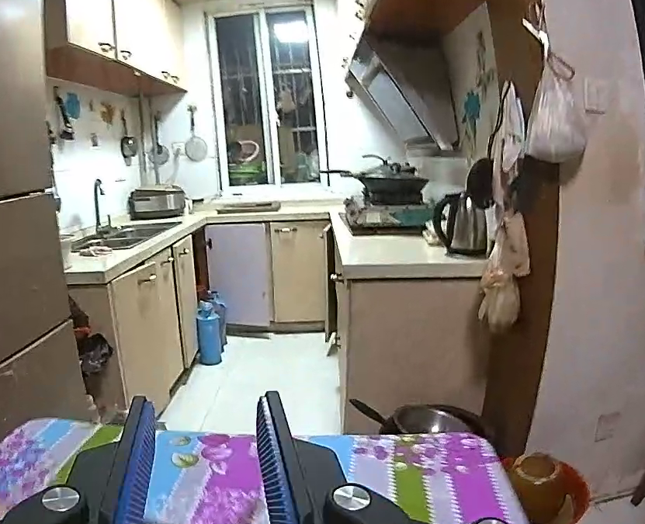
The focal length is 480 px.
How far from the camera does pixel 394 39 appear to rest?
6.362 ft

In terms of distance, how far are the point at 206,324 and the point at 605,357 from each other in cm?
207.6

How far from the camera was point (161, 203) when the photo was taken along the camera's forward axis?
292.4 cm

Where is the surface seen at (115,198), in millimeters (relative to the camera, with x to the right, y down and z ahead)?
(-1268, -408, 2750)

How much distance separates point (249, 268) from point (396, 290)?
5.298 feet

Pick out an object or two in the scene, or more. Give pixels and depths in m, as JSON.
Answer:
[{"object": "bowl", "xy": [543, 484], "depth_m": 1.110}]

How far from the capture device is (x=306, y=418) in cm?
208.7

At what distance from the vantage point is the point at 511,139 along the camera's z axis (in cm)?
123.4

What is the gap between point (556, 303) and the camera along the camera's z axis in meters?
1.229

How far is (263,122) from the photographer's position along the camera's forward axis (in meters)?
3.382

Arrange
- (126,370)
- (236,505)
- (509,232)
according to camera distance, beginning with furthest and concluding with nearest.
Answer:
(126,370), (509,232), (236,505)

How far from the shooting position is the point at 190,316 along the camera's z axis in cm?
253.5

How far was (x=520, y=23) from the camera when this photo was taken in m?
1.135

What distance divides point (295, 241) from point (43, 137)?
6.538 ft

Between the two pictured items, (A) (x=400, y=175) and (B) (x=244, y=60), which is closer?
(A) (x=400, y=175)

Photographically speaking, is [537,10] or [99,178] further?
[99,178]

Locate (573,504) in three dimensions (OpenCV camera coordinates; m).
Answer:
(0.777, 0.663, 1.120)

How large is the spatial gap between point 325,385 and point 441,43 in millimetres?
1746
